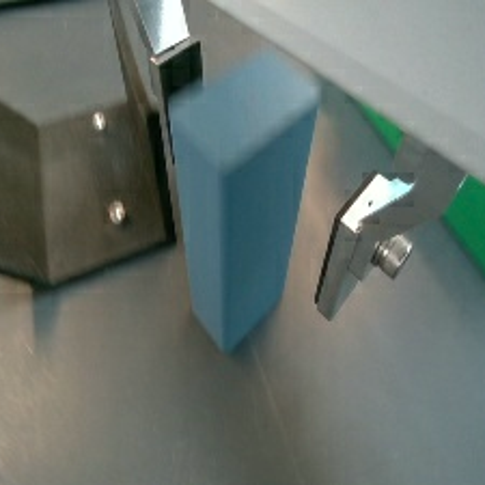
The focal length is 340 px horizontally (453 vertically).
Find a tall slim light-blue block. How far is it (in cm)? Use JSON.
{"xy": [242, 141], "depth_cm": 11.0}
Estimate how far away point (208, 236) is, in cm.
13.3
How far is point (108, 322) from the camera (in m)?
0.192
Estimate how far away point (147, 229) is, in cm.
21.4
